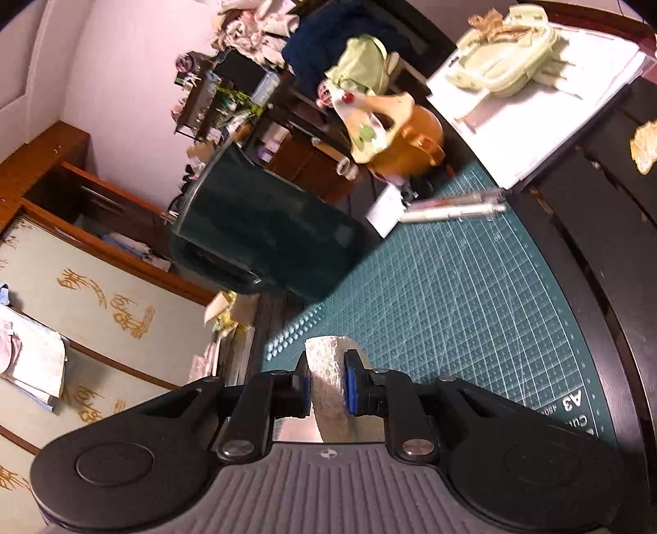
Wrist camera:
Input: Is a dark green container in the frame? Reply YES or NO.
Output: YES
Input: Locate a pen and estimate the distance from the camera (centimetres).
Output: (x=456, y=210), 25.9 cm
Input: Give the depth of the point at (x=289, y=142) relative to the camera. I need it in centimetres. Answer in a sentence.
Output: The point at (x=289, y=142) sits about 183.0 cm away.
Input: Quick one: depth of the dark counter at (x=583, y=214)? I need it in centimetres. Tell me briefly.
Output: 15.6 cm.
